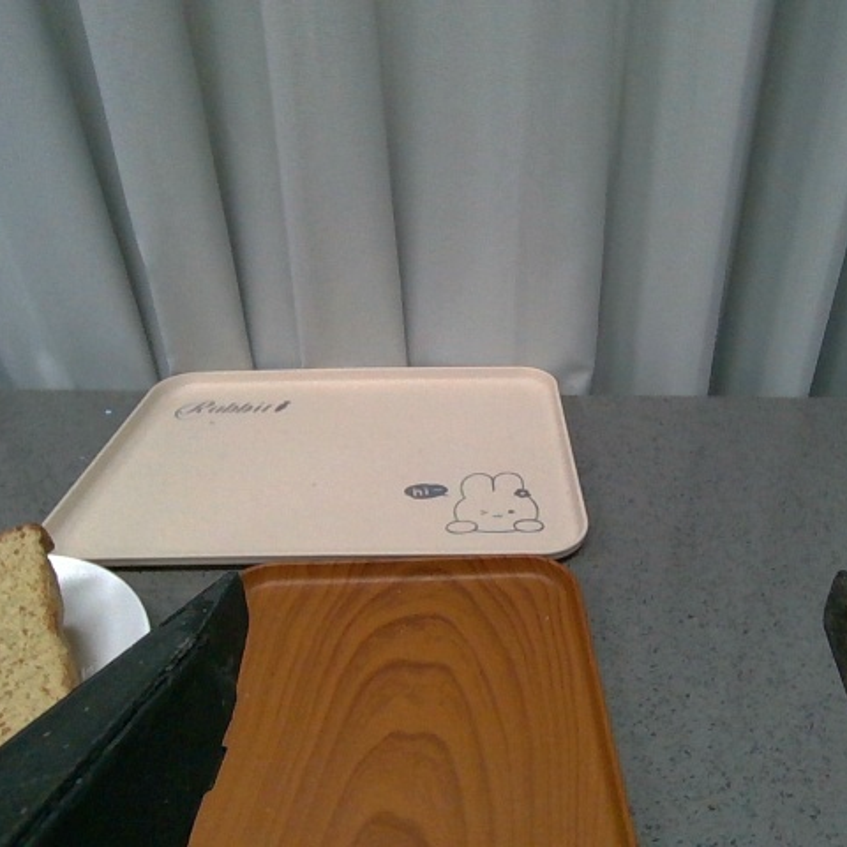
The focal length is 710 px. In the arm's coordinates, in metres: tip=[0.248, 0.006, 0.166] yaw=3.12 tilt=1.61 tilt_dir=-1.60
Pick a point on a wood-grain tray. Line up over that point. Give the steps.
Wood-grain tray: pixel (422, 704)
Spot straight below the gripper: below the picture
Error right in the picture ≈ -0.038 m
Error up in the picture ≈ 0.178 m
Picture right, in the arm's axes = (cos(yaw), sin(yaw)) = (cos(3.12), sin(3.12)) = (-1.000, 0.022)
Picture up, in the arm's axes = (-sin(yaw), cos(yaw)) = (-0.022, -1.000)
Move = error right * picture right + error up * picture up = -0.038 * (-1.000, 0.022) + 0.178 * (-0.022, -1.000) = (0.034, -0.179) m
New position = tip + move = (0.248, 0.006) + (0.034, -0.179) = (0.282, -0.173) m
Length of the move = sqrt(0.034^2 + (-0.179)^2) = 0.182 m
Lined up before moving (within 0.02 m)? 0.182 >= 0.02, so no
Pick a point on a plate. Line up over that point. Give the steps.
Plate: pixel (104, 616)
Spot straight below the gripper: below the picture
Error right in the picture ≈ -0.215 m
Error up in the picture ≈ 0.215 m
Picture right, in the arm's axes = (cos(yaw), sin(yaw)) = (cos(3.12), sin(3.12)) = (-1.000, 0.022)
Picture up, in the arm's axes = (-sin(yaw), cos(yaw)) = (-0.022, -1.000)
Move = error right * picture right + error up * picture up = -0.215 * (-1.000, 0.022) + 0.215 * (-0.022, -1.000) = (0.210, -0.220) m
New position = tip + move = (0.248, 0.006) + (0.210, -0.220) = (0.458, -0.214) m
Length of the move = sqrt(0.210^2 + (-0.220)^2) = 0.304 m
Lined up before moving (within 0.02 m)? 0.304 >= 0.02, so no
